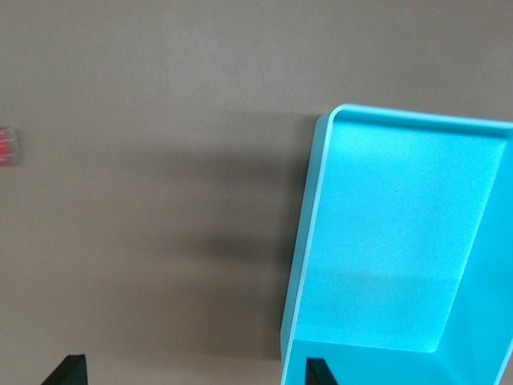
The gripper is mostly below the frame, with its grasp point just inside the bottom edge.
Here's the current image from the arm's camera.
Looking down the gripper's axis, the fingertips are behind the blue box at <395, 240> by 31.0 centimeters.
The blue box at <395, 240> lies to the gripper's right.
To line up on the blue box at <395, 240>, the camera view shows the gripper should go up.
